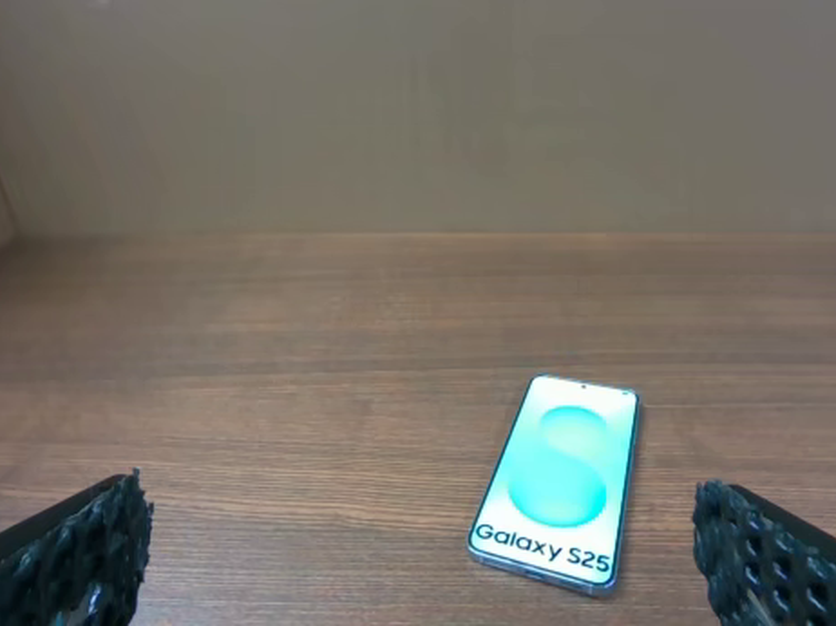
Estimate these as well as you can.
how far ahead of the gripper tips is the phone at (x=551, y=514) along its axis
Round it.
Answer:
approx. 0.15 m
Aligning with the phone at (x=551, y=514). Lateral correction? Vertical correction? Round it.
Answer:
right by 0.06 m; down by 0.15 m
